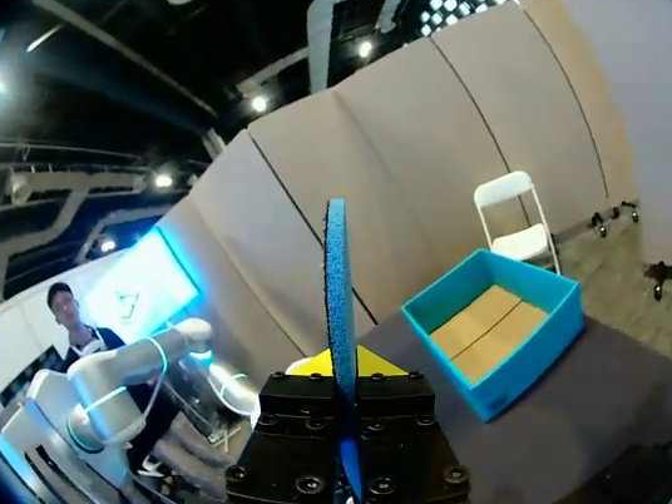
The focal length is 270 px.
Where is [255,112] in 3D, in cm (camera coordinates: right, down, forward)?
(-175.8, -297.2, 490.1)

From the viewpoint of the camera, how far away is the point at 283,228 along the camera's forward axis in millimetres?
1674

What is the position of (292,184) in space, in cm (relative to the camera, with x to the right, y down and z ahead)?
(-26.6, -40.8, 156.5)

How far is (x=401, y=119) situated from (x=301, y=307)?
1536 millimetres

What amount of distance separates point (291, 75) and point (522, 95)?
5.010m

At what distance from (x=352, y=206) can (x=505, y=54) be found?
5.154 feet

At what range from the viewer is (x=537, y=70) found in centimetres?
107.8

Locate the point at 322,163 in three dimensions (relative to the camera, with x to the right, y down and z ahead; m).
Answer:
(-0.087, -0.562, 1.617)

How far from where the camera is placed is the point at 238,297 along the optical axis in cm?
202.2

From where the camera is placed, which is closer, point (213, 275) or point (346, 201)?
point (346, 201)

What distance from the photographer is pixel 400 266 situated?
71.98 inches

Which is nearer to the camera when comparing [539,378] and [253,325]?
[539,378]

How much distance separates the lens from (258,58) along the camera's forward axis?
397.3 cm

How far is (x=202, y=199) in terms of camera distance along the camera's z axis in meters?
1.802

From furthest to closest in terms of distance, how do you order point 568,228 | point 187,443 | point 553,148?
point 568,228
point 553,148
point 187,443

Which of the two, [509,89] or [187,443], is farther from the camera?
[509,89]

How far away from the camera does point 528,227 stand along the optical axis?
5.407ft

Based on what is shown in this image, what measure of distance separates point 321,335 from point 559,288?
1.822 meters

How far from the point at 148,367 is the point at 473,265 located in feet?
2.968

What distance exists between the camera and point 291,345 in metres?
2.166

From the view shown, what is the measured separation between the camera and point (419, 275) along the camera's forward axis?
188.7 centimetres

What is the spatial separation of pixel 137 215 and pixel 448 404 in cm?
634.2

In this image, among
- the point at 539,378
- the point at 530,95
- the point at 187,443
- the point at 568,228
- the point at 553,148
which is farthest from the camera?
the point at 568,228
